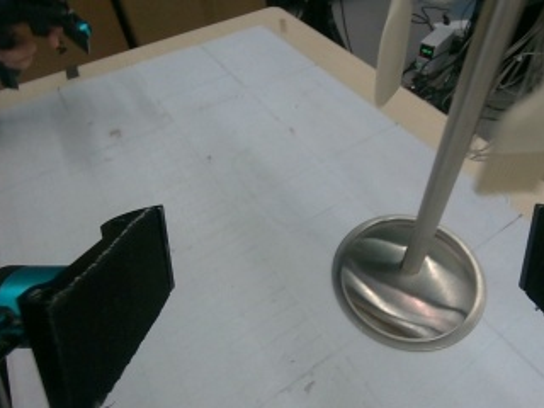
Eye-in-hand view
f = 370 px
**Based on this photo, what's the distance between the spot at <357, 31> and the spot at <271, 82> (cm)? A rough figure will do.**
Around 169 cm.

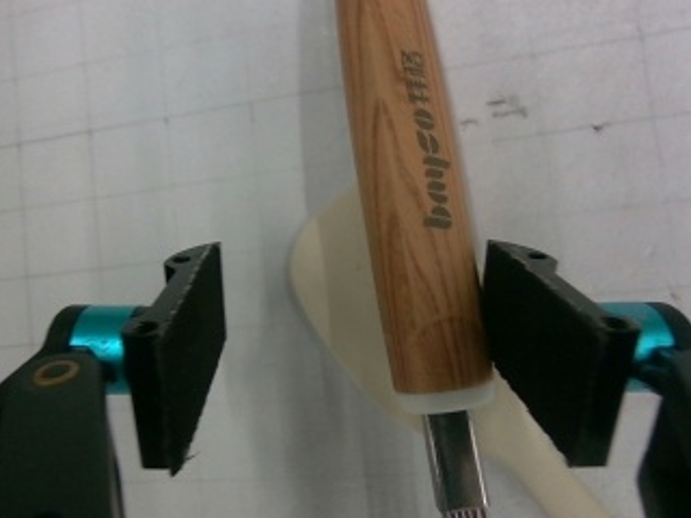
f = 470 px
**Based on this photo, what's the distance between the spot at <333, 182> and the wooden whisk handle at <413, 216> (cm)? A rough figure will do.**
Around 3 cm.

